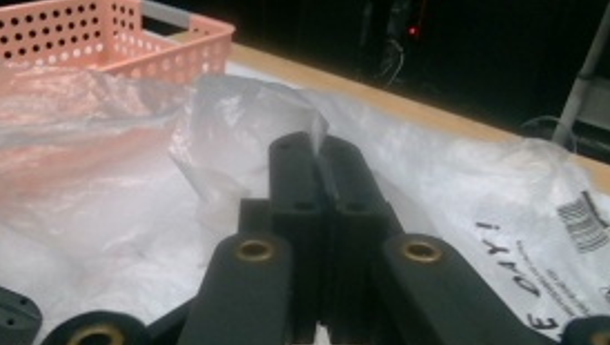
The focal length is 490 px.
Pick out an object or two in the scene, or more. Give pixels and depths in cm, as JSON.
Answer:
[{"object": "empty pink perforated basket", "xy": [23, 27], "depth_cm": 46.9}]

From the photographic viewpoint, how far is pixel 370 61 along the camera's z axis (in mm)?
1969

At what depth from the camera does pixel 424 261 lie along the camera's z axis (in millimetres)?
71

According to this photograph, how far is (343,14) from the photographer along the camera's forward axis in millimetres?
1683

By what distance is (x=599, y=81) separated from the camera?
1.50m

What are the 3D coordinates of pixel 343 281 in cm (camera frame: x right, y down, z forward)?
(0.6, 1.8, 8.2)

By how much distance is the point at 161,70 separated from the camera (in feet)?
1.27

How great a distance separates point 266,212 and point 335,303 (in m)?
0.02

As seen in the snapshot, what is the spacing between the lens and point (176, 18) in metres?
0.47

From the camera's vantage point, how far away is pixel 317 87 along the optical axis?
22.40 inches

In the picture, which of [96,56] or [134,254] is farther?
[96,56]

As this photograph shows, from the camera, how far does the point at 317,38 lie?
1.66 m

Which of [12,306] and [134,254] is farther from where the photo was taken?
[134,254]

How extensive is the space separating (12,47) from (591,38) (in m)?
1.55

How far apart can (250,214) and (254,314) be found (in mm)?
29

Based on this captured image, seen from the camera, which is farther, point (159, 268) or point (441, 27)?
point (441, 27)

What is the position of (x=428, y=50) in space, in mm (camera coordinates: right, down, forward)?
(493, -493, 1968)

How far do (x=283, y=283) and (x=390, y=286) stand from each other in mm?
16
